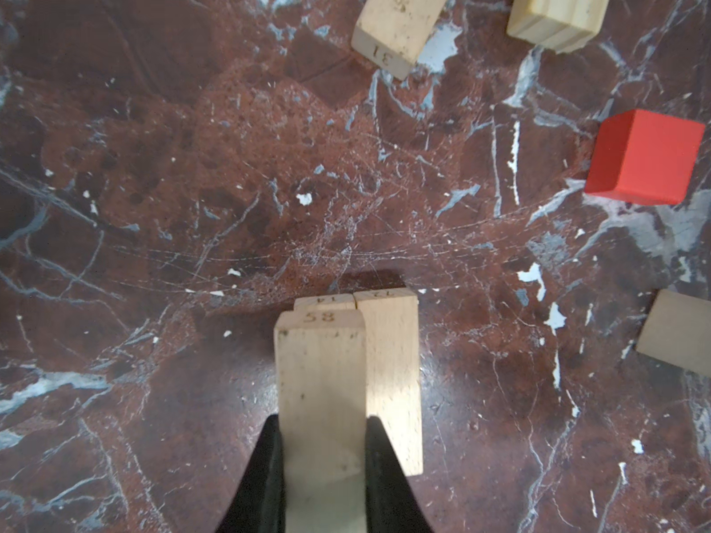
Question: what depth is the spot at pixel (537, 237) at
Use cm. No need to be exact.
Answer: 14

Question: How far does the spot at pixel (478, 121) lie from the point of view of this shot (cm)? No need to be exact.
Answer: 13

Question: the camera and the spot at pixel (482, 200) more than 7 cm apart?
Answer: Yes

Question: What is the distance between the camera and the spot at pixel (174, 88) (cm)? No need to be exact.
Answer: 11

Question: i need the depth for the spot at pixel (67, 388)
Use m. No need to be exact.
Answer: 0.12

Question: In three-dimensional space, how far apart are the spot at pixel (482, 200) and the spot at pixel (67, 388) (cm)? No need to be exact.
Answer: 20

